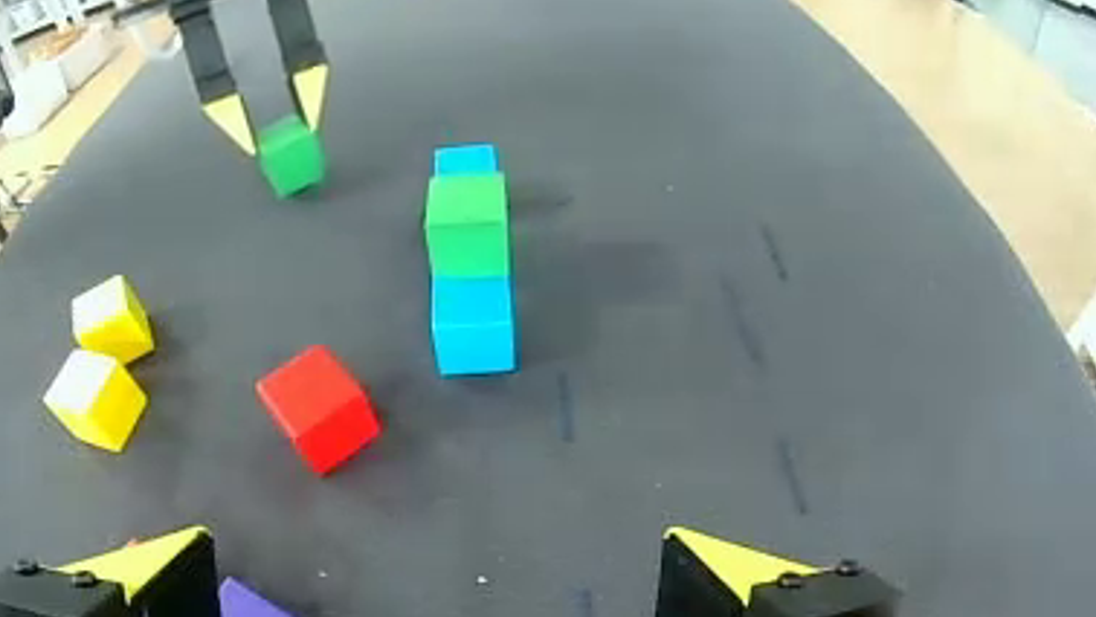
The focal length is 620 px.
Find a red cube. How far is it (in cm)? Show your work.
Location: (314, 401)
Edges: (288, 362), (354, 454)
Span in pixels = √((354 − 288)² + (454 − 362)²) = 113 px
True span ≈ 4.2 cm
Distance = focal length × true span ÷ span in pixels = 620 × 4.2 ÷ 113 = 23.0 cm
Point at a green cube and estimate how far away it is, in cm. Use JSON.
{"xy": [471, 236], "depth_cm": 22.2}
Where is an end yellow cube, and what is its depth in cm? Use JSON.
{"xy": [108, 314], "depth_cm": 25.1}
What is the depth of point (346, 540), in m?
0.204
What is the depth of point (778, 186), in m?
0.306
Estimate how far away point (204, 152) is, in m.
0.396
